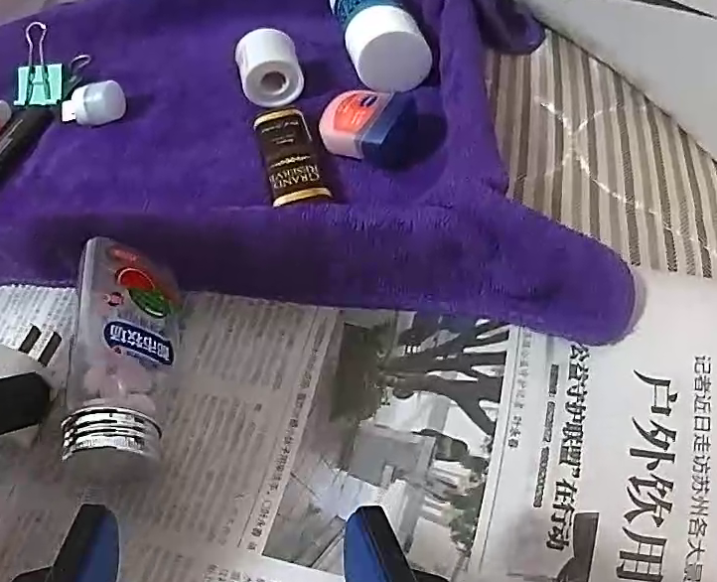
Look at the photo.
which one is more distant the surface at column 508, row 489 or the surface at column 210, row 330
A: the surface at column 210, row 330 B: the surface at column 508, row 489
A
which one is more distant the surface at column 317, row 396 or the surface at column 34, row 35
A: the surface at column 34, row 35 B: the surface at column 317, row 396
A
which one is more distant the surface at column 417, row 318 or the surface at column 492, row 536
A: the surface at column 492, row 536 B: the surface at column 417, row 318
B
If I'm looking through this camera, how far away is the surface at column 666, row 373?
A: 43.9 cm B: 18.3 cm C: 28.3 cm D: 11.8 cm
B
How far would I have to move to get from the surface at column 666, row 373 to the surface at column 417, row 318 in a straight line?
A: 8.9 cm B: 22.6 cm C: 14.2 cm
A
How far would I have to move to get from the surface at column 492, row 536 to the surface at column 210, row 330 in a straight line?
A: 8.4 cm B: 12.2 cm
B
